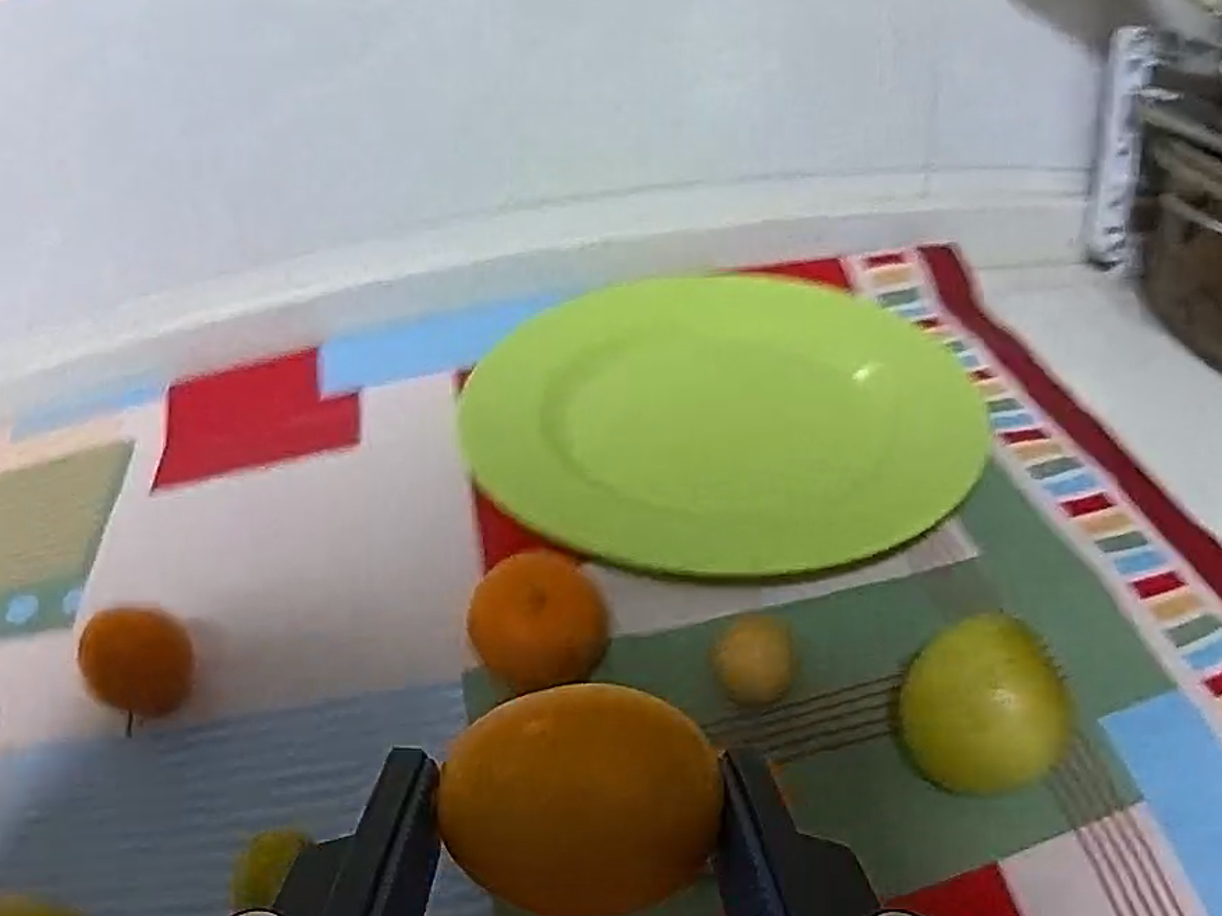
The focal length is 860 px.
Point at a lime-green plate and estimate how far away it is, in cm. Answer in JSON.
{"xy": [665, 426], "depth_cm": 35.6}
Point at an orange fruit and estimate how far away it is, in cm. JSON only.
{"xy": [579, 802], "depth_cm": 10.3}
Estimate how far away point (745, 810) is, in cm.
10.3
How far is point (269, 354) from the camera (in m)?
0.426
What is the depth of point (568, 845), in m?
0.103
